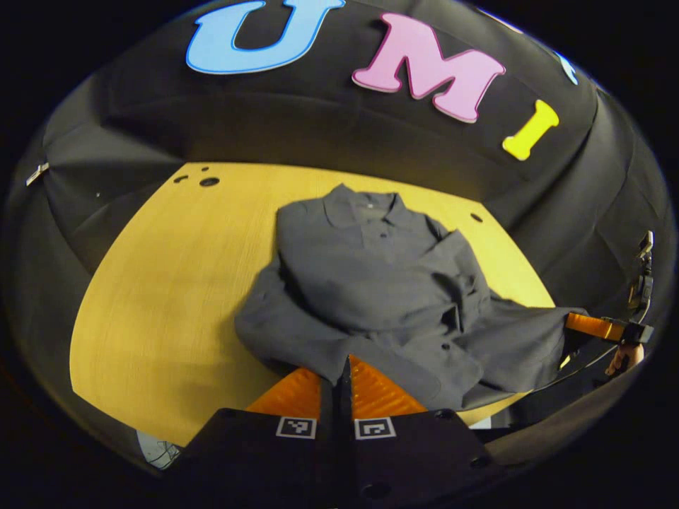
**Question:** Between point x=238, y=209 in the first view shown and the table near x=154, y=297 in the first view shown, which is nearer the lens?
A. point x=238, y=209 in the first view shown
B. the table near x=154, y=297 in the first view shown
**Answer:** B

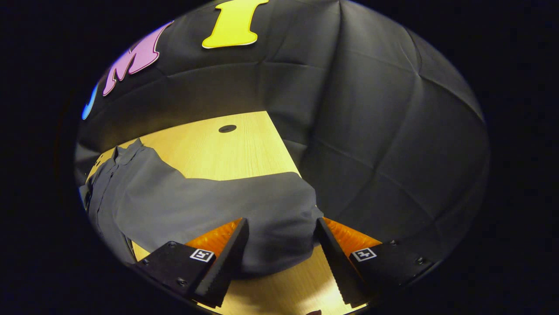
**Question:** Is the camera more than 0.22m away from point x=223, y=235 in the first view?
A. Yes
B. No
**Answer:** A

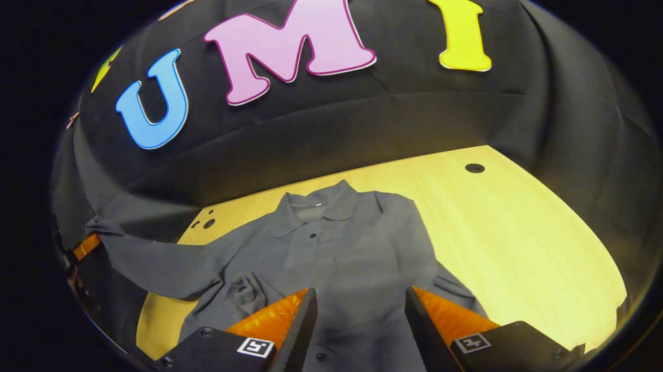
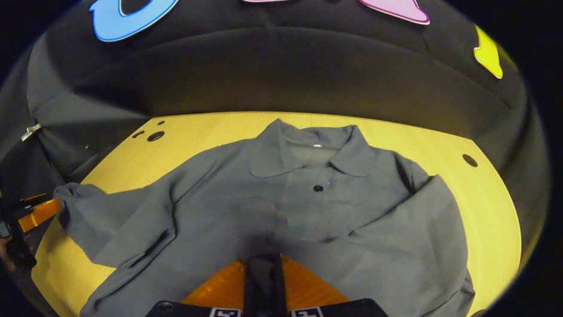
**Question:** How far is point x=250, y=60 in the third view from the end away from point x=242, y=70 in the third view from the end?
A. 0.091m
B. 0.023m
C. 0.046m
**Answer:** C

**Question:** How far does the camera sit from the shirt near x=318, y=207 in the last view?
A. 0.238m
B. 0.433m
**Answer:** A

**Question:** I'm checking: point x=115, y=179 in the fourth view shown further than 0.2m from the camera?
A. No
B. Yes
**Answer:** B

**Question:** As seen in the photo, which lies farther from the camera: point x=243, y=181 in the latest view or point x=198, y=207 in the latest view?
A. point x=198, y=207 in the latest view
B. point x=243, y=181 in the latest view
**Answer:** B

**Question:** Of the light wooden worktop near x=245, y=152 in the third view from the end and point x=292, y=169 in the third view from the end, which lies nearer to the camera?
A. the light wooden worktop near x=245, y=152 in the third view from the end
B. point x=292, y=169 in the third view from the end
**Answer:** B

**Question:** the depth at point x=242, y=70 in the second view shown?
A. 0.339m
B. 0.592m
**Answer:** A

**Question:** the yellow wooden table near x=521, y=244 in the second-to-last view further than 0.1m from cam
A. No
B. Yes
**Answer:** B

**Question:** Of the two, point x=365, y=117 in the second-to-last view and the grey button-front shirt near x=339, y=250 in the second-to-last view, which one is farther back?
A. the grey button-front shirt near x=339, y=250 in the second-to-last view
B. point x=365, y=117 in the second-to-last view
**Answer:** B

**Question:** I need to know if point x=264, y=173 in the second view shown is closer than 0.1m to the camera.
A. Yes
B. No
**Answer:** B

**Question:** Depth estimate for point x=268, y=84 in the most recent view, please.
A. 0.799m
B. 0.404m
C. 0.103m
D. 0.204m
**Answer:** B

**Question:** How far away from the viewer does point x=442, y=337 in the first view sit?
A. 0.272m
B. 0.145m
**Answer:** A

